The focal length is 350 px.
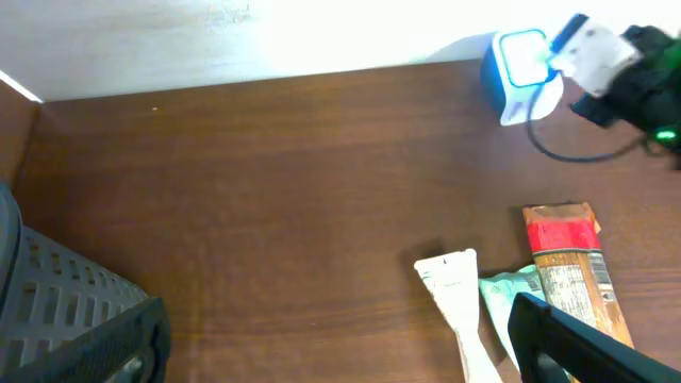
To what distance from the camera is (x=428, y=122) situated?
0.56m

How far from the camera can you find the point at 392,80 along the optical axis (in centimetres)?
60.1

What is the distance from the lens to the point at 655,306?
0.43 m

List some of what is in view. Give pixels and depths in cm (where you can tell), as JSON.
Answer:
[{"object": "grey gridded bin", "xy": [48, 293], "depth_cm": 26.1}, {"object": "teal packet", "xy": [509, 298]}, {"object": "white tube", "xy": [459, 303], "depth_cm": 42.3}, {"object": "long orange packet", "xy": [570, 265], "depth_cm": 42.8}, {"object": "blue-and-white scanner", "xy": [519, 70], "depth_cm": 50.6}]

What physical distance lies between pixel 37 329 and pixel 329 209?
0.34 metres

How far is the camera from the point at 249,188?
529mm

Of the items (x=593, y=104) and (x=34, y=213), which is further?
(x=34, y=213)

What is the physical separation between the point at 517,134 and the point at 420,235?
0.771ft

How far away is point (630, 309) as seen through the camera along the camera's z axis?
435 mm

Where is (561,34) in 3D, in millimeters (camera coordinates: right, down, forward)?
(239, -172, 373)

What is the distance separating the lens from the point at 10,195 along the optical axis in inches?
8.42

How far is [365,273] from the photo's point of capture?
46.9 centimetres

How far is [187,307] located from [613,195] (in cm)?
62.2

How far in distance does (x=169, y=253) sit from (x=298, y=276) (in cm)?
19.0

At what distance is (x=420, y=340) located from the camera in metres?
0.43

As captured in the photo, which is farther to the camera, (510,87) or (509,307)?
(510,87)

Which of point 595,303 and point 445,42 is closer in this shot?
point 595,303

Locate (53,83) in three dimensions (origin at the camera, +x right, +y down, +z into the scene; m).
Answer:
(-0.499, -0.188, 0.591)
